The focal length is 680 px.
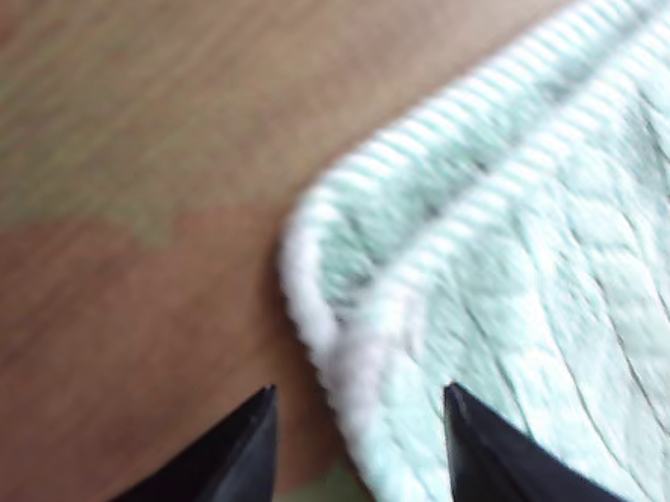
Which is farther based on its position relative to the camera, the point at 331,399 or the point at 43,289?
the point at 331,399

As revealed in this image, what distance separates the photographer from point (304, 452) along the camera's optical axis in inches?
6.26

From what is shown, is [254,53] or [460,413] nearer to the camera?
[460,413]

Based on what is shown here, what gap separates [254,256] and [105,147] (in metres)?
0.04

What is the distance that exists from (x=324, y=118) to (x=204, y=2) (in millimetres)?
37

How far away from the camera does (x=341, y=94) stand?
0.544 feet

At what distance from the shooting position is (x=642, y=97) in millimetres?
208

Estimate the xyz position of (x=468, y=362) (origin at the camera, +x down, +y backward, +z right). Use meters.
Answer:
(0.028, -0.174, 0.034)

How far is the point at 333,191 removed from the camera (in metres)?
0.16

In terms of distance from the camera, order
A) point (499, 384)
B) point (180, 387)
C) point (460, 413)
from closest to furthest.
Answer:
point (460, 413)
point (180, 387)
point (499, 384)

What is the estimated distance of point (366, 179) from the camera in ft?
0.53

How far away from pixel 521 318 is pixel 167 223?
95 millimetres

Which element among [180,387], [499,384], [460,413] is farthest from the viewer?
[499,384]

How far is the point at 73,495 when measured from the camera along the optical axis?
13.5cm

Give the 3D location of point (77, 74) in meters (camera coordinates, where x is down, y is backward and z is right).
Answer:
(-0.035, -0.137, -0.051)

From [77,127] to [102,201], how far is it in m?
0.01

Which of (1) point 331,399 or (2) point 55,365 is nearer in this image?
(2) point 55,365

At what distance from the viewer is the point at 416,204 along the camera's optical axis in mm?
168

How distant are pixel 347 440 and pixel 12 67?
0.11 meters

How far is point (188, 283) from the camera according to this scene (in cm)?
14.7

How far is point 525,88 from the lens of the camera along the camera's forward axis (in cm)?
18.5

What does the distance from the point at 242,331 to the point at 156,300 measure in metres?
0.02

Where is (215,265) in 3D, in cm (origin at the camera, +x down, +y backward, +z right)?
(0.3, -14.9, -2.6)
